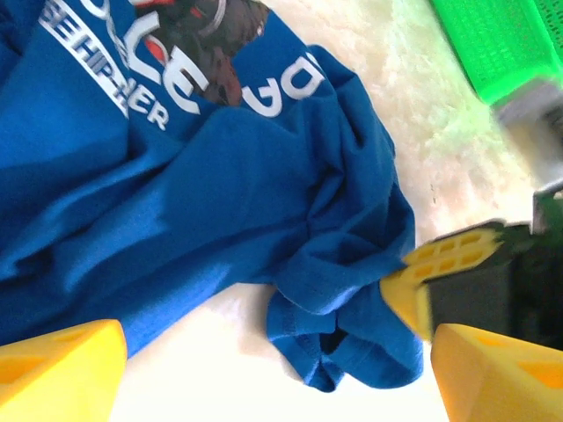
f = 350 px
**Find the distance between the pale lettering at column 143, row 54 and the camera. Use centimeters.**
17.2 centimeters

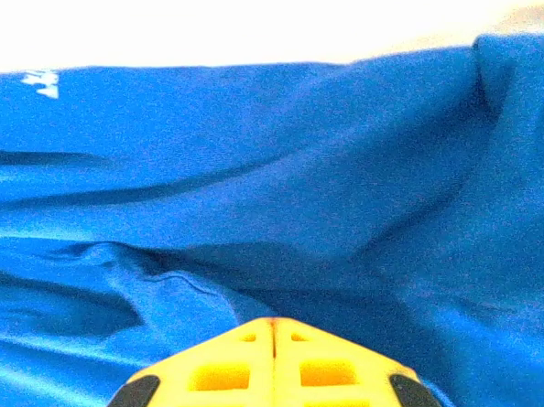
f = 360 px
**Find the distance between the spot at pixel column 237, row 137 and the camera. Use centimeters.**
14.3 centimeters

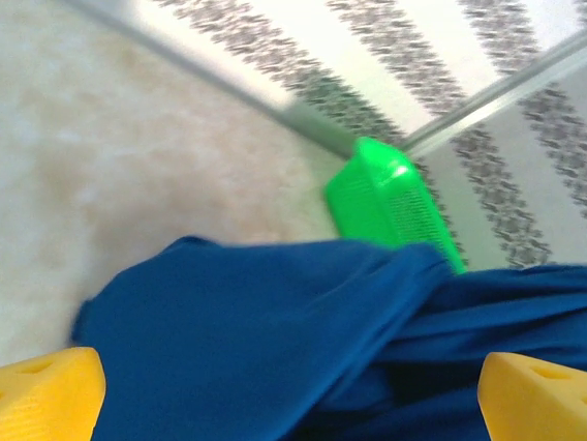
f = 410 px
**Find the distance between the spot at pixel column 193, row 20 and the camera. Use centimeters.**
51.0 centimeters

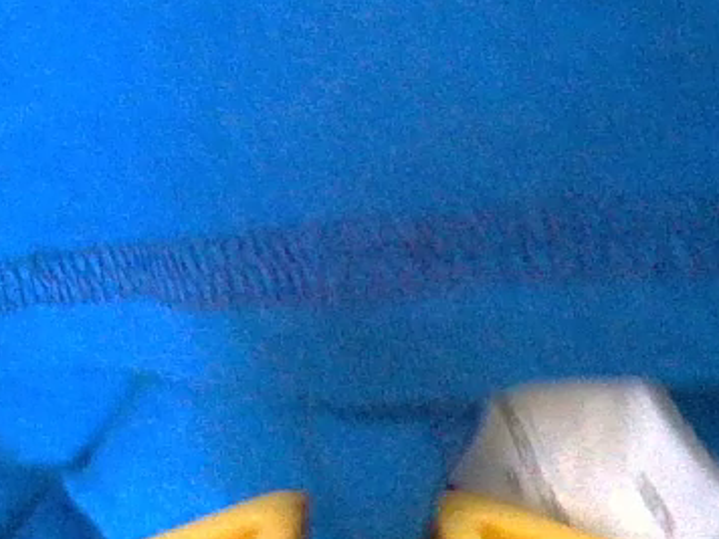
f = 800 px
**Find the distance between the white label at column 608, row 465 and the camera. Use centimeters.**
8.6 centimeters

